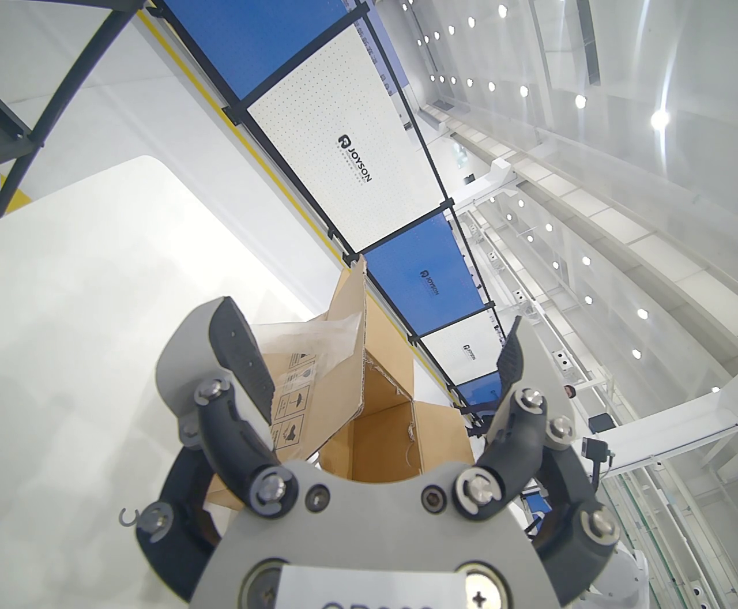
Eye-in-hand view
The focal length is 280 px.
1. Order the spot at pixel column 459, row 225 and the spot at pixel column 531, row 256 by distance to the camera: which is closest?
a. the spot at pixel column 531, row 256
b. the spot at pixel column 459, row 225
b.
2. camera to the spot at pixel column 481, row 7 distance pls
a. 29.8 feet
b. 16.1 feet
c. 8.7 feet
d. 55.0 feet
b.
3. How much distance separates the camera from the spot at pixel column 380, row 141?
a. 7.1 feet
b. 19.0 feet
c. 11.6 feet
a.
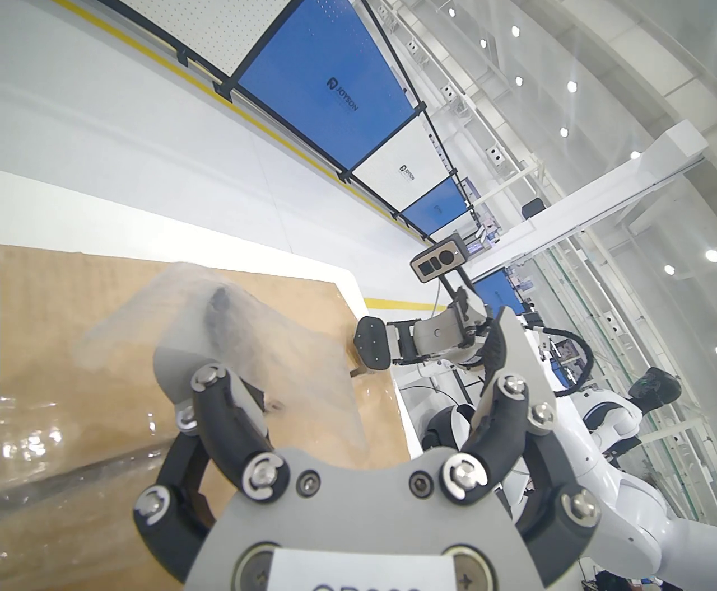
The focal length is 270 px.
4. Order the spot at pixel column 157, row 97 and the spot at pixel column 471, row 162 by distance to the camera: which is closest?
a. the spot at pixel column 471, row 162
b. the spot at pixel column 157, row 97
b.
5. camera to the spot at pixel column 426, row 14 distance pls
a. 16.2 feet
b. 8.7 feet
a.
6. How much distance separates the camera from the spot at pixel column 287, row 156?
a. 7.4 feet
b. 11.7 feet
a.
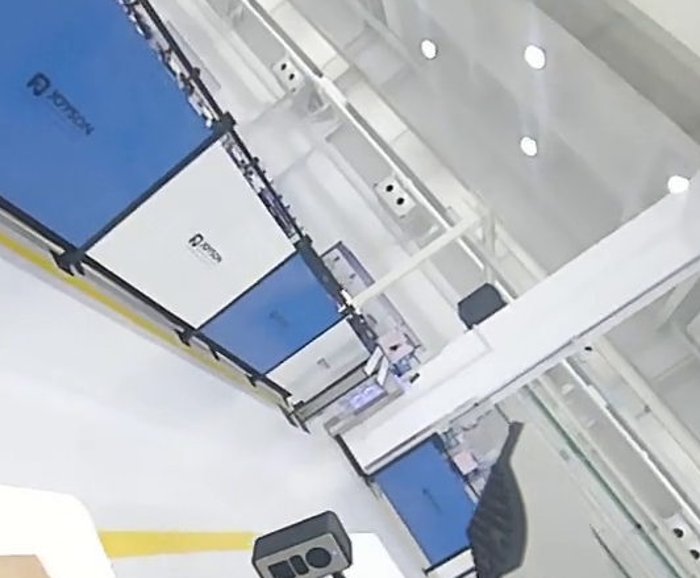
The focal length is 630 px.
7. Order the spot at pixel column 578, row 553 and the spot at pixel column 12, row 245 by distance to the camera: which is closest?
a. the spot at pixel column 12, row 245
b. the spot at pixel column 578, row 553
b.
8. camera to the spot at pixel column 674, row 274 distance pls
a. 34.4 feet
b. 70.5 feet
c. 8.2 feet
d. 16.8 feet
d.
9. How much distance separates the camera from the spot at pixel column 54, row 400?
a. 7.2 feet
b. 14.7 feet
a.
